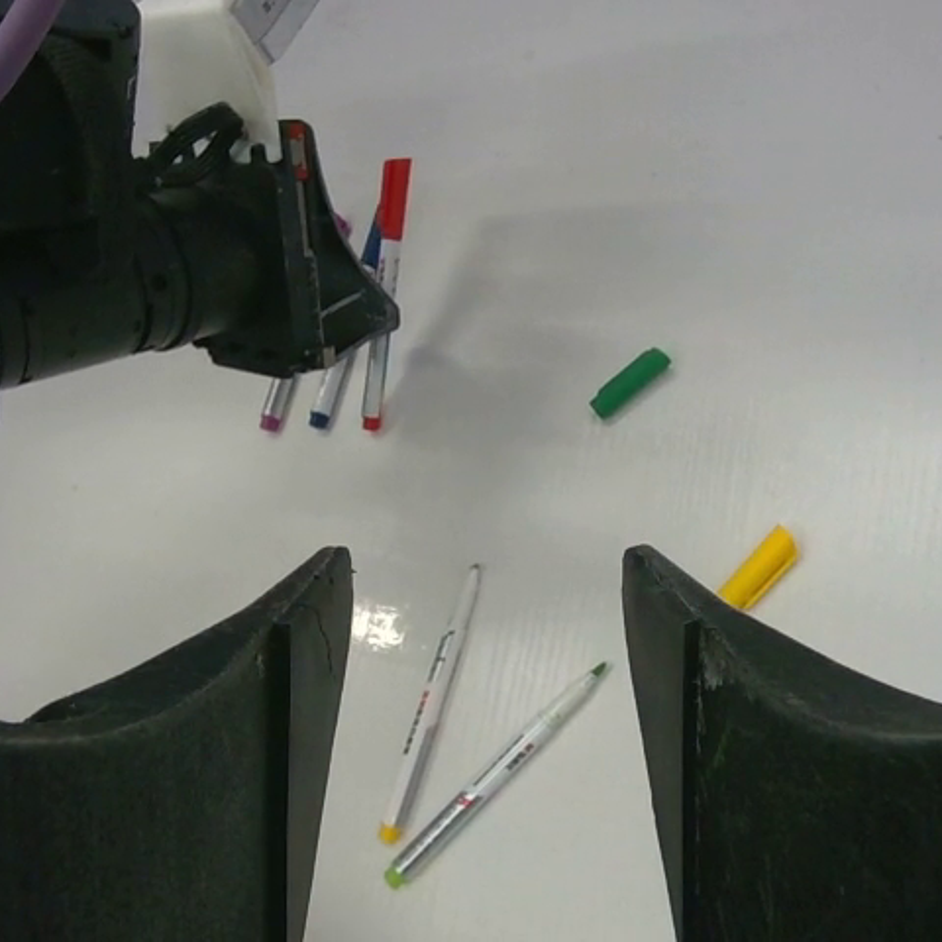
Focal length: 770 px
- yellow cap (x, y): (758,566)
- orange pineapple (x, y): Not found
